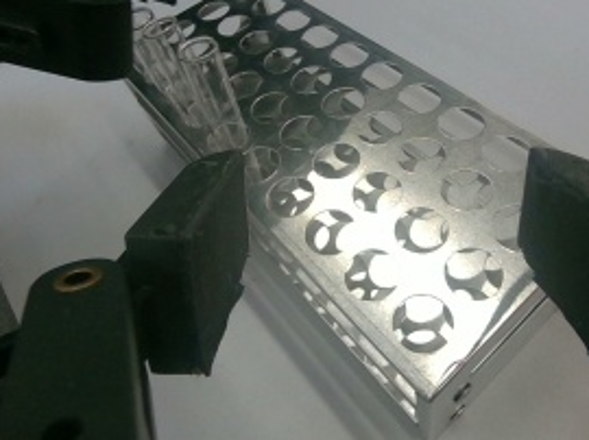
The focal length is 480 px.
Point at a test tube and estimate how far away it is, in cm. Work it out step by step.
Pixel: (214, 116)
Opposite edges: (189, 103), (232, 88)
Apparent size = sqrt((232 - 189)**2 + (103 - 88)**2) = 46 px
Physical size ~ 2.2 cm
Distance from the camera = focal length * physical size / apparent size = 480 * 2.2 / 46 = 23.0 cm
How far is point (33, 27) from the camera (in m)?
0.12
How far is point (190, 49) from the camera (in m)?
0.24
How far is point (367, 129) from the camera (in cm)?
19.6
